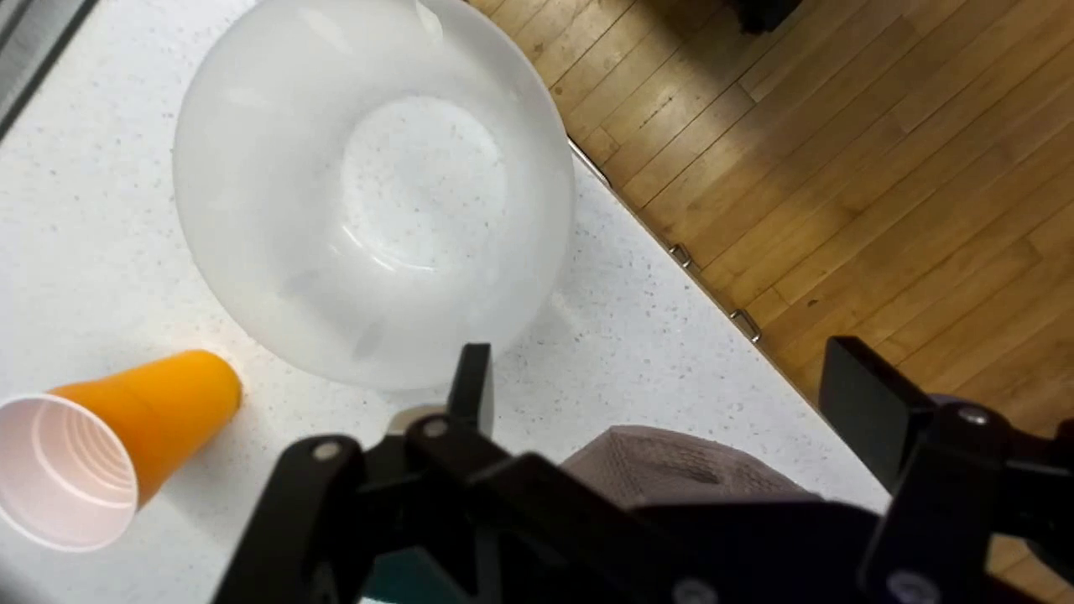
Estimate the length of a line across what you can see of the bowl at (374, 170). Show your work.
True size ≈ 20.0 cm
Edge pixels: (176, 195), (574, 195)
Apparent size = 574 − 176 = 398 px
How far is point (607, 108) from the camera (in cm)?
120.6
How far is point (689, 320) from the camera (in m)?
0.38
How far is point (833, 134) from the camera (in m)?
1.17
